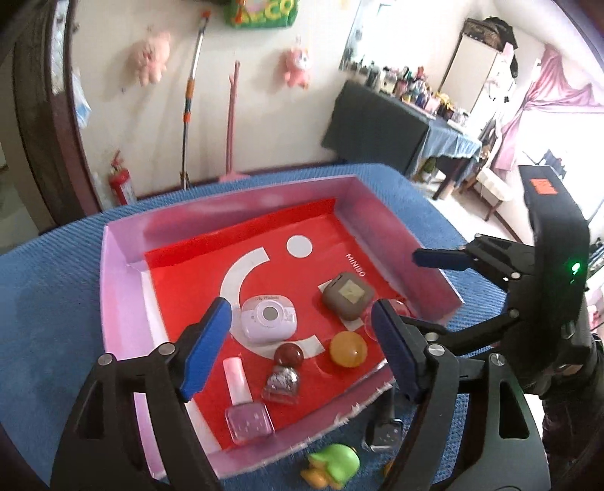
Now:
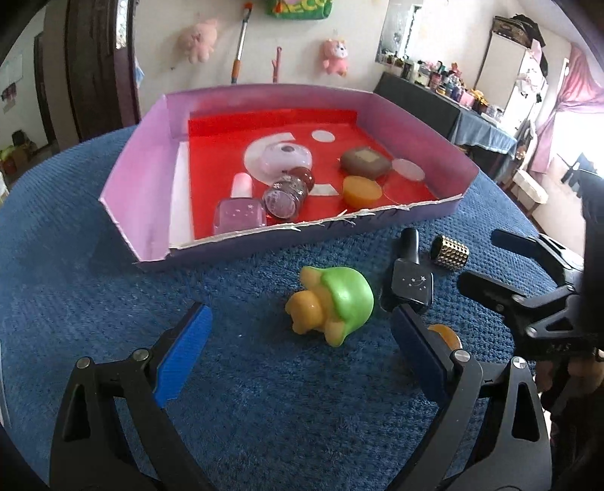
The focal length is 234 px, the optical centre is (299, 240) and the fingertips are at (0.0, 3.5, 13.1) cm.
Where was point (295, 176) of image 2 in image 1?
[287, 366]
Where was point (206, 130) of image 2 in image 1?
[169, 259]
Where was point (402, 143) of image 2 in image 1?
[384, 247]
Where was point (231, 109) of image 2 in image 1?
[191, 229]
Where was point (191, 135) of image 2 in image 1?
[152, 266]
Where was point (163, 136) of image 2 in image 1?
[123, 280]
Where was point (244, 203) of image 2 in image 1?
[249, 411]
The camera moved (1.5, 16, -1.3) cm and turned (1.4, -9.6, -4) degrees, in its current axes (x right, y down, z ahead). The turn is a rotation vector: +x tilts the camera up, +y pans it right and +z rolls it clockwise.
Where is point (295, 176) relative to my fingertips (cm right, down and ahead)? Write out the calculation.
Match in image 1: (287, 366)
Lens distortion: too large to triangulate
Depth by eye ≈ 18.0 cm
Right of the camera = (x − centre x) × depth / focal length = (295 − 299) × 18.0 / 234 = -0.3 cm
Down from the camera = (y − centre y) × depth / focal length = (176 − 240) × 18.0 / 234 = -4.9 cm
Offset = (right, down, depth) − fingertips = (-0.3, -4.9, 18.0) − (0.0, 3.5, 13.1) = (-0.3, -8.4, 4.9) cm
If I closed now, would that point be between the fingertips? no
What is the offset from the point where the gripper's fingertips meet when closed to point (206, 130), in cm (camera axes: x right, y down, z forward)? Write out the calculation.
Match in image 1: (169, 259)
Lens distortion: too large to triangulate
Depth by eye ≈ 25.9 cm
Right of the camera ≈ -12.0 cm
Down from the camera ≈ -14.2 cm
Offset = (right, down, depth) − fingertips = (-12.0, -14.2, 25.9) − (0.0, 3.5, 13.1) = (-12.0, -17.7, 12.8) cm
If I closed now, would that point be between the fingertips? no
